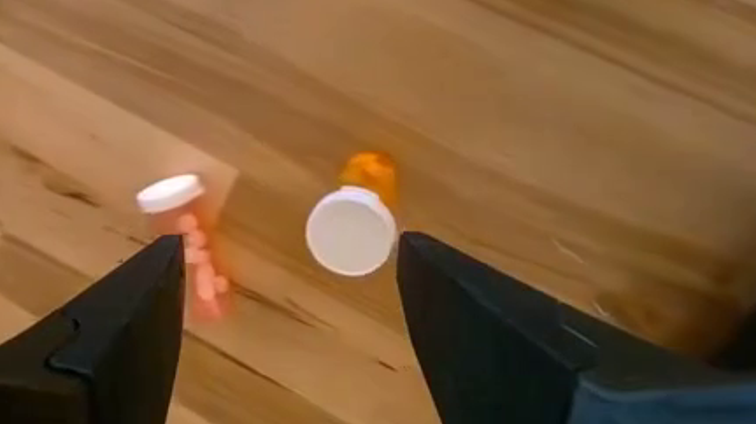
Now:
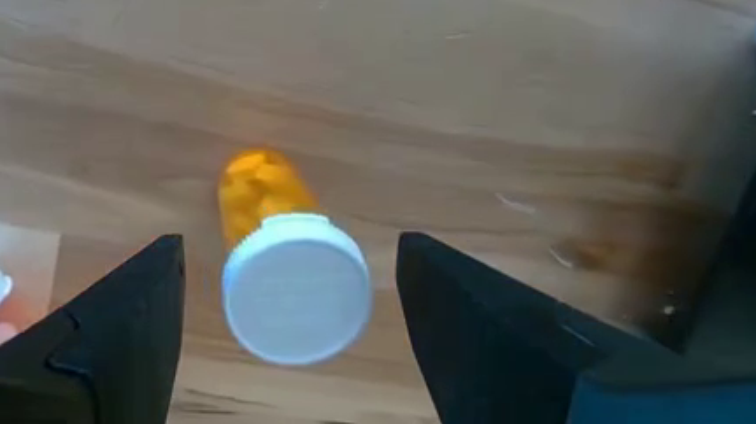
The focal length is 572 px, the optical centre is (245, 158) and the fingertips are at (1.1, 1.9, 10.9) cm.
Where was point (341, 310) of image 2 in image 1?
[369, 248]
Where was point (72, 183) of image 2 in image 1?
[255, 142]
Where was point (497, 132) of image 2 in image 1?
[564, 192]
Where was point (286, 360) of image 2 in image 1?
[341, 271]
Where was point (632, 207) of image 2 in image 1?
[677, 287]
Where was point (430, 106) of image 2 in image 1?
[513, 158]
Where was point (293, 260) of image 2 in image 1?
[350, 212]
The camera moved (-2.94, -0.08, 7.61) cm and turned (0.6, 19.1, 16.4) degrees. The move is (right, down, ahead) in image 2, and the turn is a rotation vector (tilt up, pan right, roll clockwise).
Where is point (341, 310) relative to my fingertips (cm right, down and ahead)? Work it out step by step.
Match in image 1: (369, 248)
Lens distortion: small
Without the rotation = (369, 248) rotated by (-0.6, -19.1, -16.4) degrees = (200, 241)
Parallax in x = 200 - 341 = -141 px
Pixels from centre = 200 - 245 = -45 px
Depth = (focal length * move right - pixels from centre * move ahead) / parallax = (572 * (-2.94) - (-45) * 7.61) / (-141) = (-1681.68 - (-342.45)) / (-141) = -1339.23 / (-141) = 9.5 cm
Right of the camera = (x - centre x) * depth / focal length = (341 - 245) * 9.5 / 572 = 1.6 cm
Down from the camera = (y - centre y) * depth / focal length = (310 - 158) * 9.5 / 572 = 2.5 cm
From the fingertips = (right, down, depth) - fingertips = (1.6, 2.5, 9.5) - (1.1, 1.9, 10.9) = (0.5, 0.6, -1.4) cm
Between the fingers? yes
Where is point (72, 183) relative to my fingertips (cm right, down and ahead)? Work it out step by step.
Match in image 1: (255, 142)
Lens distortion: small
Without the rotation = (255, 142) rotated by (-0.6, -19.1, -16.4) degrees = (56, 173)
Parallax in x = 56 - 72 = -16 px
Pixels from centre = 56 - 245 = -189 px
Depth = (focal length * move right - pixels from centre * move ahead) / parallax = (572 * (-2.94) - (-189) * 7.61) / (-16) = (-1681.68 - (-1438.29)) / (-16) = -243.39 / (-16) = 15.2 cm
Right of the camera = (x - centre x) * depth / focal length = (72 - 245) * 15.2 / 572 = -4.6 cm
Down from the camera = (y - centre y) * depth / focal length = (183 - 158) * 15.2 / 572 = 0.7 cm
From the fingertips = (right, down, depth) - fingertips = (-4.6, 0.7, 15.2) - (1.1, 1.9, 10.9) = (-5.7, -1.2, 4.3) cm
Between the fingers? no
